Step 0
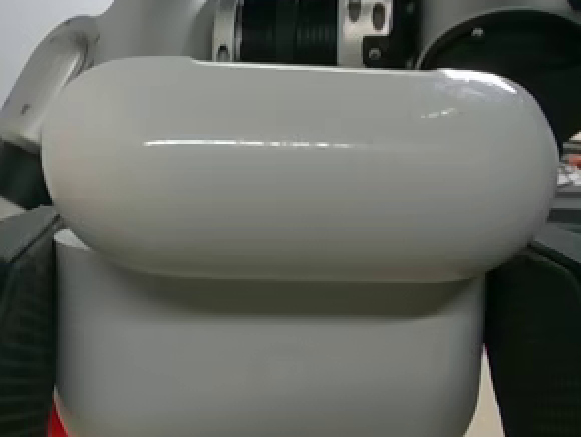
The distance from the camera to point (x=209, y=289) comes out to 8.7 cm.
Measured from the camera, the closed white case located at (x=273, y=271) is 8.1 cm away.
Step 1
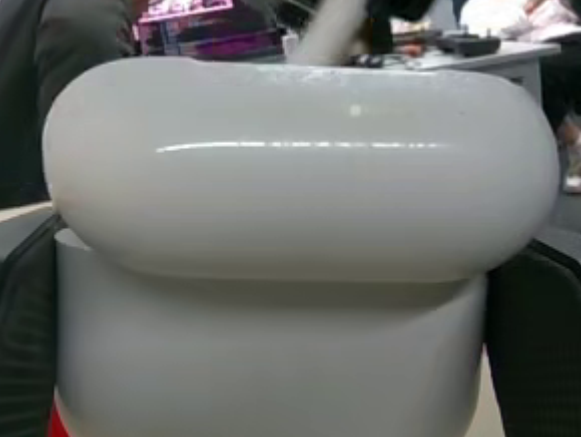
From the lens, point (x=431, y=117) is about 8.2 cm away.
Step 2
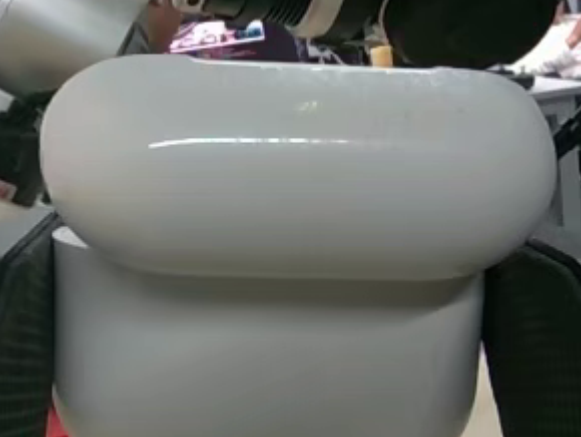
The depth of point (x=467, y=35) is 32.5 cm.
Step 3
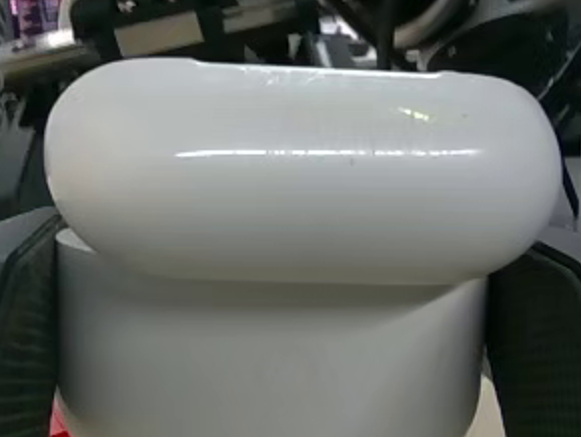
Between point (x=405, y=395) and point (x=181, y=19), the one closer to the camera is point (x=405, y=395).
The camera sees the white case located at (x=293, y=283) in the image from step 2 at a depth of 8.6 cm.
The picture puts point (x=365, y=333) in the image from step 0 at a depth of 9.0 cm.
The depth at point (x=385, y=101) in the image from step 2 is 8.2 cm.
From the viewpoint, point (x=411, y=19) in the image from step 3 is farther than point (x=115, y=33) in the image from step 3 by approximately 16.3 cm.
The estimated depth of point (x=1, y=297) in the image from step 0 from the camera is 7.1 cm.
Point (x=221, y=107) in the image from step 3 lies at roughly 7.9 cm from the camera.
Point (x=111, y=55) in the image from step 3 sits 17.2 cm from the camera.
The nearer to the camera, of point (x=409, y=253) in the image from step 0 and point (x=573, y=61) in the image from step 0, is point (x=409, y=253) in the image from step 0.
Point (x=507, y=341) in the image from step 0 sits 9.6 cm from the camera.
